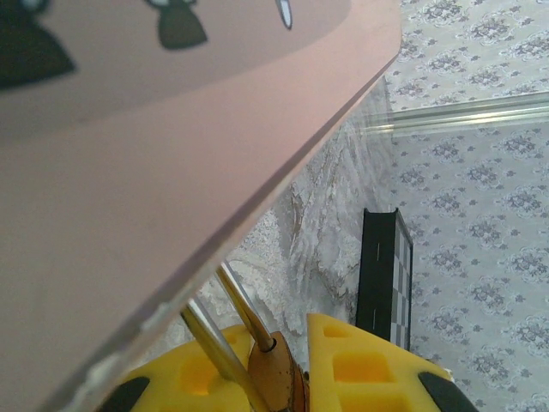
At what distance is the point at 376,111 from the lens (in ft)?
1.730

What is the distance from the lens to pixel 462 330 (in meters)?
0.584

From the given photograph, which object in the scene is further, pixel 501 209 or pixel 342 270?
pixel 501 209

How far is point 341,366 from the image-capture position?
0.233 feet

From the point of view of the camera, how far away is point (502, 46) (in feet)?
1.785

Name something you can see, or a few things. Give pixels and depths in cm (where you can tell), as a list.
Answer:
- small brass padlock [279, 378]: 7.7 cm
- pink tin [128, 172]

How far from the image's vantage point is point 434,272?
635 millimetres

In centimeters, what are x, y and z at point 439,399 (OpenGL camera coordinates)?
(2.6, -3.2, -5.4)

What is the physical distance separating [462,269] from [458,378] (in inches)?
7.32

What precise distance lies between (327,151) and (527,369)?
20.14 inches

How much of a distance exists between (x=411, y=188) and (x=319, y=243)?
483mm

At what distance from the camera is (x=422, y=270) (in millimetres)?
644

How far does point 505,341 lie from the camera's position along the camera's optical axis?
1.811 feet

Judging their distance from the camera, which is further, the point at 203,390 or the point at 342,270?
the point at 342,270

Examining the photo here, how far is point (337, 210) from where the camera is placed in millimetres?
343

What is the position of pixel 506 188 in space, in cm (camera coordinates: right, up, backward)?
(43.0, 3.4, -62.8)

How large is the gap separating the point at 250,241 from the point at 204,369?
12.6 cm

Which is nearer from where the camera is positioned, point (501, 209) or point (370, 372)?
point (370, 372)
